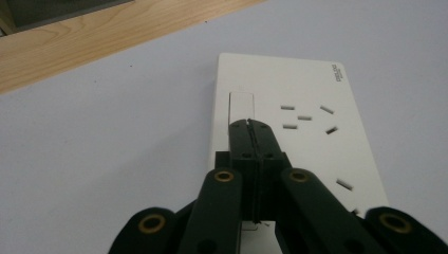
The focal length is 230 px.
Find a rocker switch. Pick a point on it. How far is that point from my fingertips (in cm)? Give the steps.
Where the fingertips would meet: pixel (245, 140), depth ~ 11.2 cm
Rocker switch: pixel (241, 105), depth ~ 12.8 cm
Ahead = object depth - fingertip depth = 12.8 - 11.2 = 1.6 cm
Right of the fingertips ~ 0.0 cm
Down from the fingertips ~ -1.9 cm
Straight-line distance = sqrt(ahead**2 + right**2 + down**2) = sqrt(1.6**2 + 0.0**2 + (-1.9)**2) = 2.5 cm
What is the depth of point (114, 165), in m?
0.132
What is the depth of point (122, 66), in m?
0.173
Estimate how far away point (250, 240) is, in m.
0.078
